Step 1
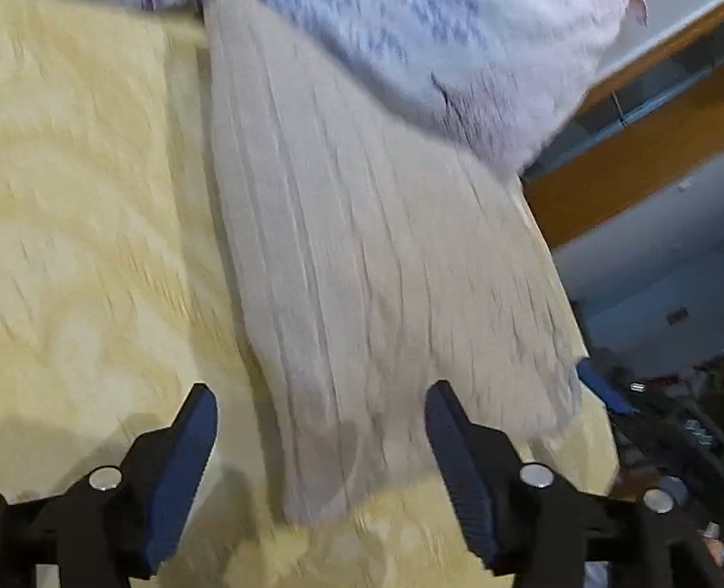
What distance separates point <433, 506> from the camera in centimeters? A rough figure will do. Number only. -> 21
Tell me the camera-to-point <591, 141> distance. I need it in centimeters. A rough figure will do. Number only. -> 158
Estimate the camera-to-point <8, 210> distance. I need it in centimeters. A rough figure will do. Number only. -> 11
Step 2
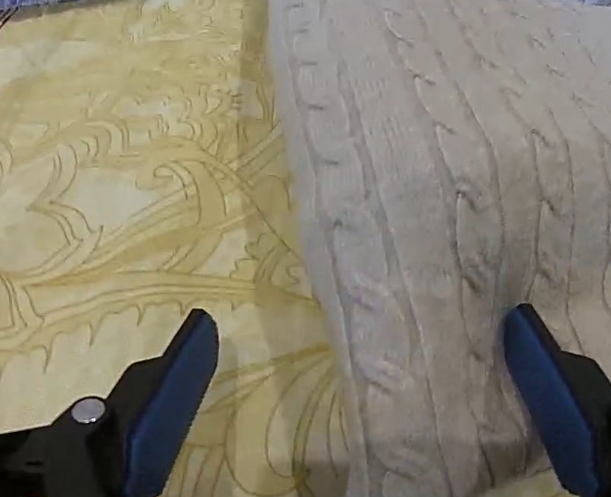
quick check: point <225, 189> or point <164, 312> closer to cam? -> point <164, 312>
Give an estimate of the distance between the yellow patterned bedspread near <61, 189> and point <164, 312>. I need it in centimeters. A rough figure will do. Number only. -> 7
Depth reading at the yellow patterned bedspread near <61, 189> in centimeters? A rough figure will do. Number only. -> 16
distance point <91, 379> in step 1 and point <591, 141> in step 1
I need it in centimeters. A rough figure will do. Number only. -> 192
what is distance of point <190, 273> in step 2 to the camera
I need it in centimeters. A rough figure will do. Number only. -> 15
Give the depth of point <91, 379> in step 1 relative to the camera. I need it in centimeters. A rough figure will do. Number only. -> 11
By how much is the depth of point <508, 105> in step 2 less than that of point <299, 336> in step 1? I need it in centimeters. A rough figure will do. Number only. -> 3
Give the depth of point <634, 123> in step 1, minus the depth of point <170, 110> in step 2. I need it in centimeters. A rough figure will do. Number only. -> 125
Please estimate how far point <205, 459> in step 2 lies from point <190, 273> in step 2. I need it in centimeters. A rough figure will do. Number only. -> 6
